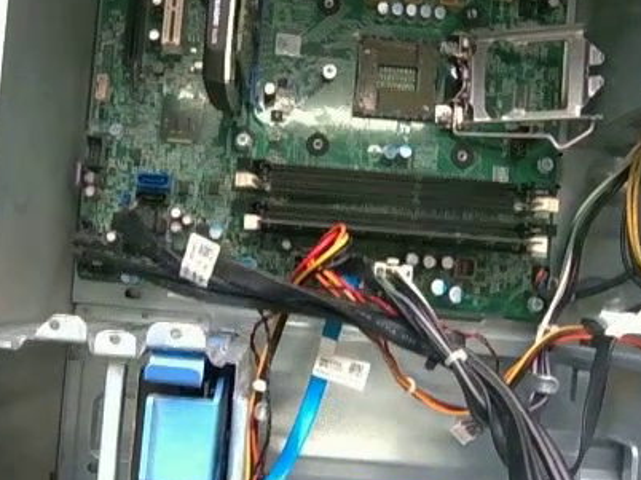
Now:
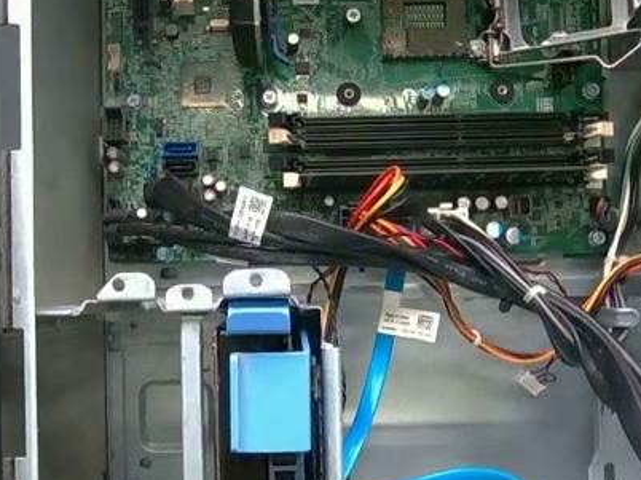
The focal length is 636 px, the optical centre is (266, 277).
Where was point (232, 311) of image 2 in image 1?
[152, 360]
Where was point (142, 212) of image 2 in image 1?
[112, 236]
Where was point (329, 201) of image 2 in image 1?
[286, 245]
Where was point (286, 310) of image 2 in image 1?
[201, 363]
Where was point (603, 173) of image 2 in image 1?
[542, 247]
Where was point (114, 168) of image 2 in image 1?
[89, 192]
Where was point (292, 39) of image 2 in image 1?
[269, 88]
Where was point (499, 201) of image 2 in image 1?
[446, 261]
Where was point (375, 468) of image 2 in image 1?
out of view
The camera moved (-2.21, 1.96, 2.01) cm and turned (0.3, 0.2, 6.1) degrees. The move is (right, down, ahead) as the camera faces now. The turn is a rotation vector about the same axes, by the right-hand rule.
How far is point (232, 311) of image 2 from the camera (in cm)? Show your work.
Same point in image 1: (152, 360)
Lens distortion: small
With the camera's turn undone = (152, 360) rotated by (-0.3, -0.2, -6.1) degrees = (159, 375)
Parallax in x = 159 - 232 = -73 px
Pixels from centre = 159 - 266 = -107 px
Depth = (focal length · move right - pixels from centre · move ahead) / parallax = (636 · (-2.21) - (-107) · 2.01) / (-73) = (-1405.56 - (-215.07)) / (-73) = -1190.49 / (-73) = 16.3 cm
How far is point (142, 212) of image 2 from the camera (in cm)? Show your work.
Same point in image 1: (112, 236)
Lens distortion: small
With the camera's turn undone = (112, 236) rotated by (-0.3, -0.2, -6.1) degrees = (106, 256)
Parallax in y = 256 - 212 = 44 px
Pixels from centre = 256 - 277 = -21 px
Depth = (focal length · move down - pixels from centre · move ahead) / parallax = (636 · 1.96 - (-21) · 2.01) / 44 = (1246.56 - (-42.21)) / 44 = 1288.77 / 44 = 29.3 cm
